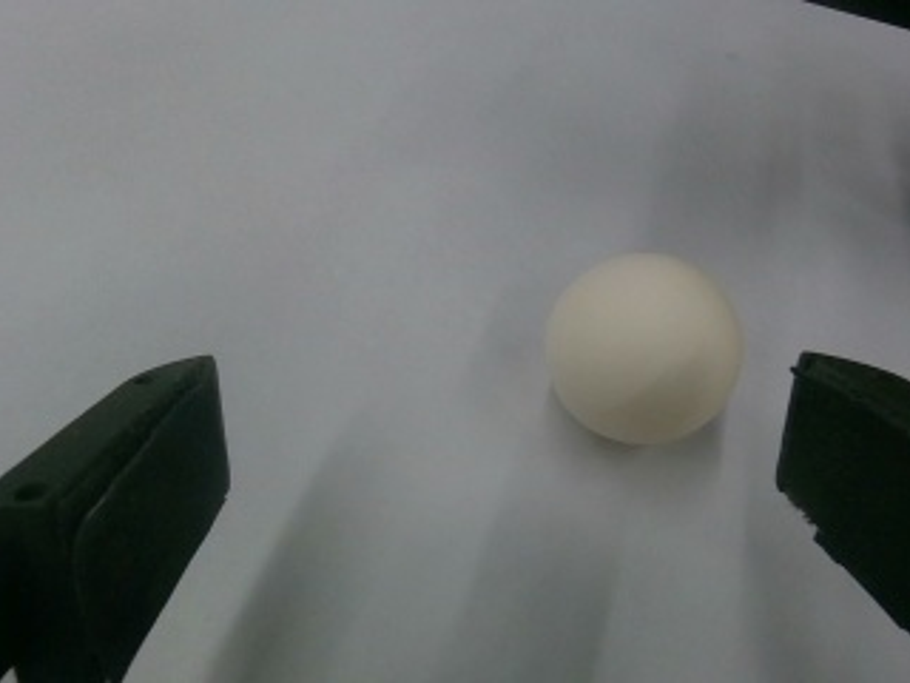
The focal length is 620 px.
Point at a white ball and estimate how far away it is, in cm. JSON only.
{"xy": [644, 334], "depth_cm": 11.5}
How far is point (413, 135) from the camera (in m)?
0.212
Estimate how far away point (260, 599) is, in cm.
11.5
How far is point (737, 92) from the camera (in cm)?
24.9
